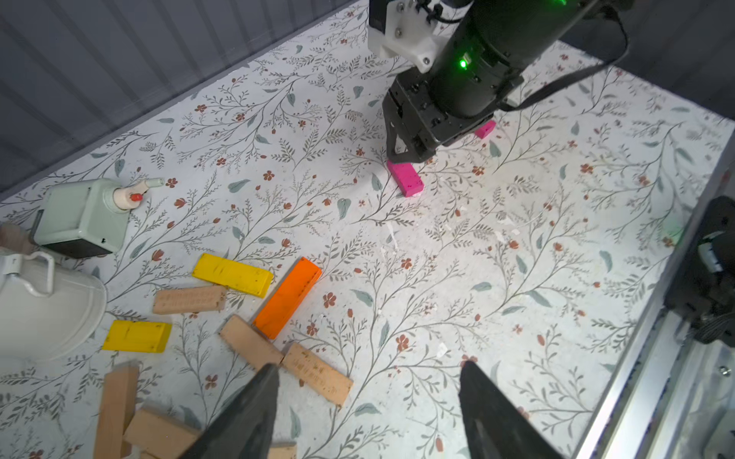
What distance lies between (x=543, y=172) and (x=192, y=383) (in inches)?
20.18

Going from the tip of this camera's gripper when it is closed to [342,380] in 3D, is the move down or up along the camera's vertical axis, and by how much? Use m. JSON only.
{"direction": "down", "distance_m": 0.094}

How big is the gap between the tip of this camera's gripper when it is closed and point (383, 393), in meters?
0.205

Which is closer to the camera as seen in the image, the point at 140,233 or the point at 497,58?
the point at 497,58

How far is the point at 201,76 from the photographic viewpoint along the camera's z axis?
47.7 centimetres

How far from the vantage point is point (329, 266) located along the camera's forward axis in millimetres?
324

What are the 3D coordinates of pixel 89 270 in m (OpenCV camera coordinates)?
(-0.349, 0.050, 0.324)

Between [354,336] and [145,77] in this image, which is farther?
[145,77]

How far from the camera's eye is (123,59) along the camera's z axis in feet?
1.318

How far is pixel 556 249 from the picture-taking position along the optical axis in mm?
332

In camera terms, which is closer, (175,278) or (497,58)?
(497,58)

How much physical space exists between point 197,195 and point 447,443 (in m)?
0.418

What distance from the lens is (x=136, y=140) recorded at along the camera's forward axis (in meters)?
0.413

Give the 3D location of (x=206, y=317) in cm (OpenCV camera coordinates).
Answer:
(-18.6, 9.7, 29.9)

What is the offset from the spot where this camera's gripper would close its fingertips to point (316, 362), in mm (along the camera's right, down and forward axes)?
(-53, 80, 172)

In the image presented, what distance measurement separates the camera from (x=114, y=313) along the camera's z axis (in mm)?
302

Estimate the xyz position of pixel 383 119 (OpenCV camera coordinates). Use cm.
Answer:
(2.6, -16.7, 42.8)

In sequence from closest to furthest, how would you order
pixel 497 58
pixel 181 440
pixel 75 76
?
pixel 497 58 < pixel 181 440 < pixel 75 76

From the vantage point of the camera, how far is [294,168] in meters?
0.388

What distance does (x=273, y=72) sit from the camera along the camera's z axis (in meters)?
0.480

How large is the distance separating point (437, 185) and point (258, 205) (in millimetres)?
256

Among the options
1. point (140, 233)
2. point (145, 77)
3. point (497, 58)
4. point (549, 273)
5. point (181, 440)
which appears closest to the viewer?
point (497, 58)

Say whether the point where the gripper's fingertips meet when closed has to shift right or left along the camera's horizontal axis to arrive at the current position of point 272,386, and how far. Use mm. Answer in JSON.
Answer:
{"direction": "left", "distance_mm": 33}

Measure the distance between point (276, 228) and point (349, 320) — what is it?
15.0 cm

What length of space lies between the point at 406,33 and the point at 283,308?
274 millimetres

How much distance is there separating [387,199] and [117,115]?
18.86 inches

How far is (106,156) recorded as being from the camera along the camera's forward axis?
0.400 m
